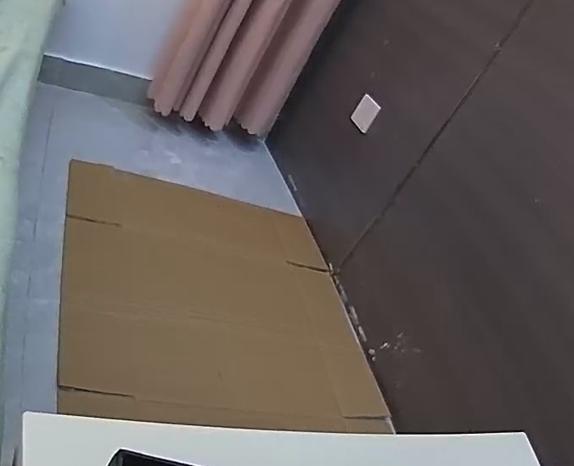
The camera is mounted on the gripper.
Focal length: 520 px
estimated 3D distance, the spot at 244,124 to the spot at 377,304 ... 0.8 m
measured depth of the spot at 377,304 ... 1.2 m
distance from the spot at 276,106 to the spot at 16,464 ... 1.6 m
the spot at 76,36 camera depth ... 1.5 m
depth of the spot at 244,124 ... 1.7 m
